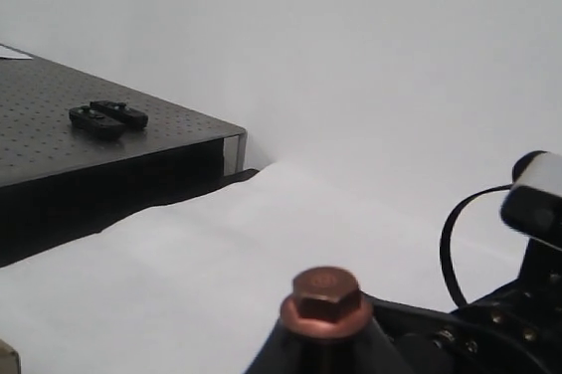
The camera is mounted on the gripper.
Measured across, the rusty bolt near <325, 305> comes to 1.8 cm.
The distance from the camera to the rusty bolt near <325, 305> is 9.3 cm.
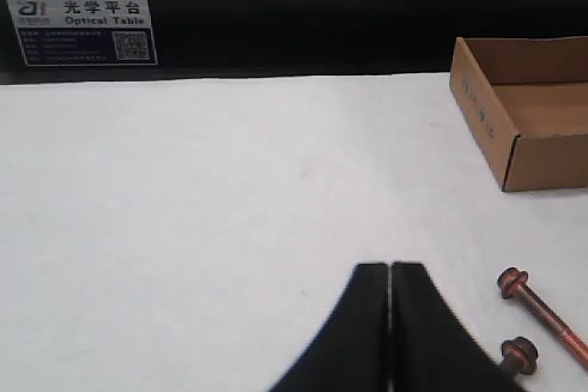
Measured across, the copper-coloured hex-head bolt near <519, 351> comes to 1.7 cm.
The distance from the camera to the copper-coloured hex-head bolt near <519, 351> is 30.3 cm.
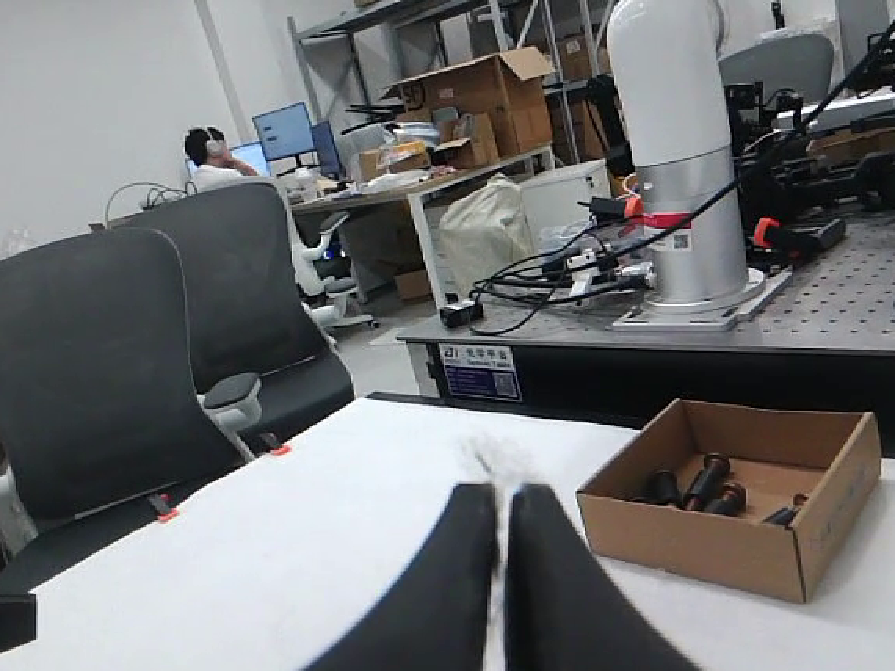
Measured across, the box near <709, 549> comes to 17.9 cm.
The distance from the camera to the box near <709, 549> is 47.2 cm.
